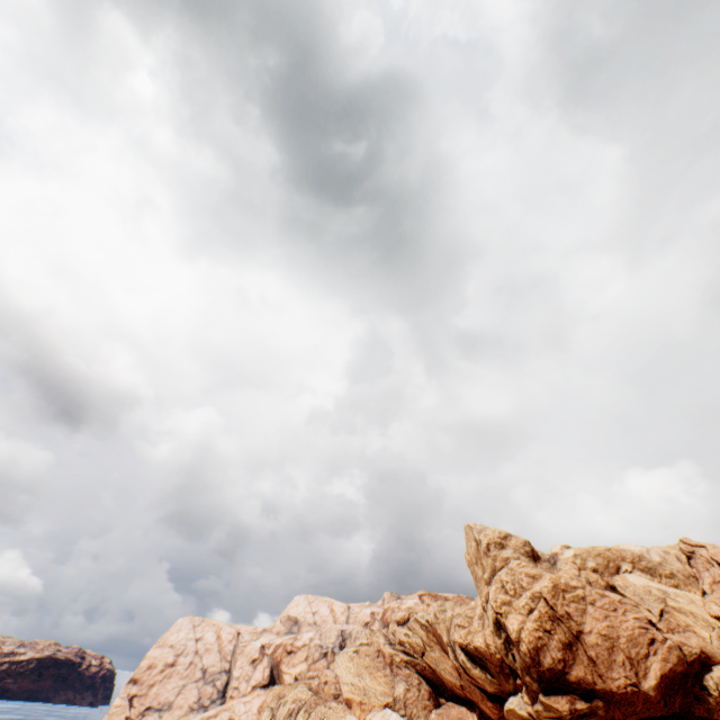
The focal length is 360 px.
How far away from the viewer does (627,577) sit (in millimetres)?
56438

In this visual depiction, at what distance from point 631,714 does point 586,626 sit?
943cm

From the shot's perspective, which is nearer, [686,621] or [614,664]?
[614,664]

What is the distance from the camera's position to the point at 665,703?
141 feet

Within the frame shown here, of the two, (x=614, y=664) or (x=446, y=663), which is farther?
(x=446, y=663)

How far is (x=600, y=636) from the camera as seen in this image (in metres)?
46.1

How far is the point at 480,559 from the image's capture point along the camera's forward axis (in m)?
68.4

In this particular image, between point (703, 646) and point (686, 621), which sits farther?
point (686, 621)

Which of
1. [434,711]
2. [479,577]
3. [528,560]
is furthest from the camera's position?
[434,711]

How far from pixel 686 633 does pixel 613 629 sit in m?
11.0

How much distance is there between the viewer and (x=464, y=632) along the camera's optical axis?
69.6 metres

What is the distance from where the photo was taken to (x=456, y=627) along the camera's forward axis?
7200 centimetres

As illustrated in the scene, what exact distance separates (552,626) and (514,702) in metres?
26.9

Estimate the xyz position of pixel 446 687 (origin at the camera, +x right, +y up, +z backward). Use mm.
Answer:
(19005, -72420, -79500)

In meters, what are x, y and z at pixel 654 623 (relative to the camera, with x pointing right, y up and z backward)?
(39.05, -35.01, -47.78)

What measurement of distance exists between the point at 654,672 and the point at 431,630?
4752 cm

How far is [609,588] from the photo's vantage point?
55.2 m

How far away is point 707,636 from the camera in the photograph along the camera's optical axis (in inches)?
1876

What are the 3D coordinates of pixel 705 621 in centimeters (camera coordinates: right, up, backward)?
(4691, -3547, -4881)

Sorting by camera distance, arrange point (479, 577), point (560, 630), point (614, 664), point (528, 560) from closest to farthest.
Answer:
point (614, 664)
point (560, 630)
point (528, 560)
point (479, 577)

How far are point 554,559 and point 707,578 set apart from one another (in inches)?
809

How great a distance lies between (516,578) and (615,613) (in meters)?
12.7

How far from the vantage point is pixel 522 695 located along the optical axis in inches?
2408
